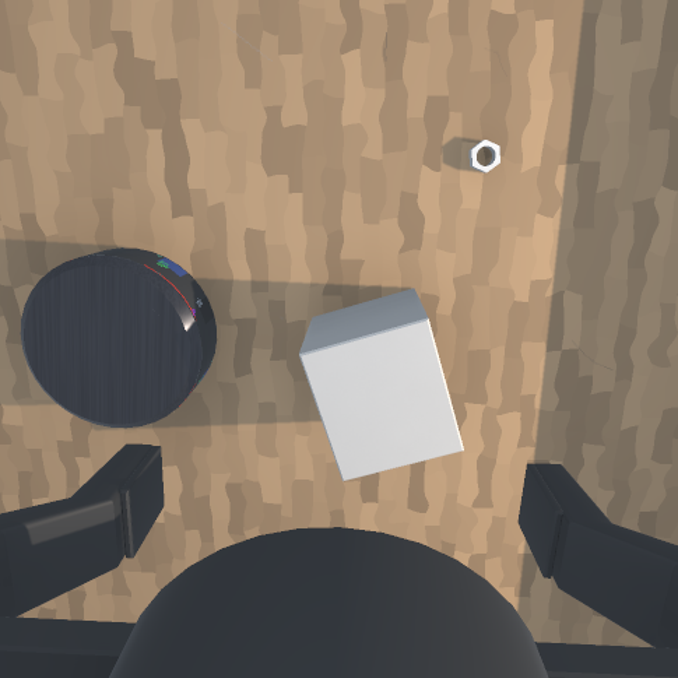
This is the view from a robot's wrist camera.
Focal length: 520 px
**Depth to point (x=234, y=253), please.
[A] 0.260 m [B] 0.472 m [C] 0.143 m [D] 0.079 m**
A

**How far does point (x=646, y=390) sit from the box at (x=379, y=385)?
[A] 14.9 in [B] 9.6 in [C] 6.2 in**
C

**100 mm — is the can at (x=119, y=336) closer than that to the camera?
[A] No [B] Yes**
A

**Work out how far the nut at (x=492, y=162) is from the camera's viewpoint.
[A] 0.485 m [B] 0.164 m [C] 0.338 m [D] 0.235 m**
D

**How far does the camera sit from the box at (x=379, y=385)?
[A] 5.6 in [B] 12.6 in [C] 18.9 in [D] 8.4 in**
D

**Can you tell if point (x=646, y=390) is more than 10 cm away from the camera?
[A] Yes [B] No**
A

